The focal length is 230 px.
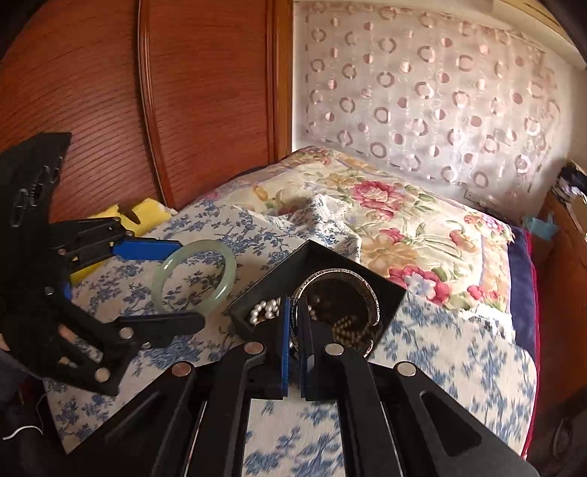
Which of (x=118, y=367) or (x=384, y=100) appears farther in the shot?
(x=384, y=100)

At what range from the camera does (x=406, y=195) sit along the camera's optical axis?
1055mm

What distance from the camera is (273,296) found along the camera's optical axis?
252 millimetres

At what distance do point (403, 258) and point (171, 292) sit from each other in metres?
0.68

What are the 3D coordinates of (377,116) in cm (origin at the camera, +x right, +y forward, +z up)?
(70.3, 166.0, 102.8)

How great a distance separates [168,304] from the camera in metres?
0.26

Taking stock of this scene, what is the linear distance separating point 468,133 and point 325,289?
6.098ft

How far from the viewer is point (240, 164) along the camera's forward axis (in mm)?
1164

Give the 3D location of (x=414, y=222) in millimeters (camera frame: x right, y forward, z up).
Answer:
(510, 886, 69)

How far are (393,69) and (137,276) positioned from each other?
6.635 ft

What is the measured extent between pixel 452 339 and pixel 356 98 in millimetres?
1997

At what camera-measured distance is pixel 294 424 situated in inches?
6.30

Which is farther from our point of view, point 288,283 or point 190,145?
point 190,145

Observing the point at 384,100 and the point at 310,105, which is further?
the point at 310,105

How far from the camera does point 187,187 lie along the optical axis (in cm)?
94.2

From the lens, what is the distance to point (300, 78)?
1.82 meters

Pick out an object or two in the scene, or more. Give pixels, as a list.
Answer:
- silver bangle [370, 293]

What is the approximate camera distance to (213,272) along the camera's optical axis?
308 millimetres
